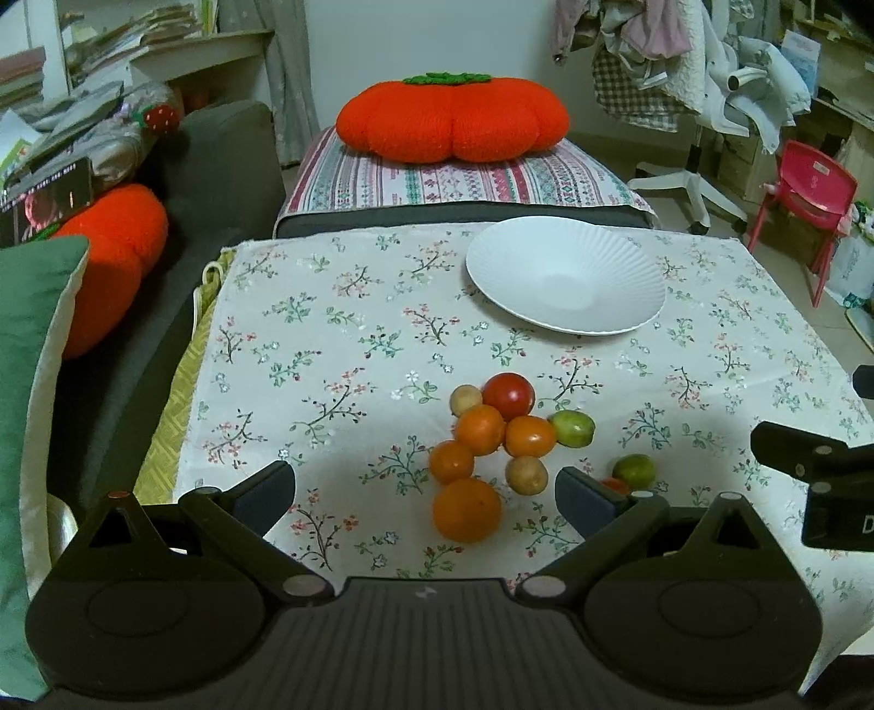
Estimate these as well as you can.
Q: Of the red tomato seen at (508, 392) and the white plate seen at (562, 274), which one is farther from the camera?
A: white plate
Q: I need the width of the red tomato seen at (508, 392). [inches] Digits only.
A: 1.5
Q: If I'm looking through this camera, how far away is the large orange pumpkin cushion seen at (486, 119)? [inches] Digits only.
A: 17.7
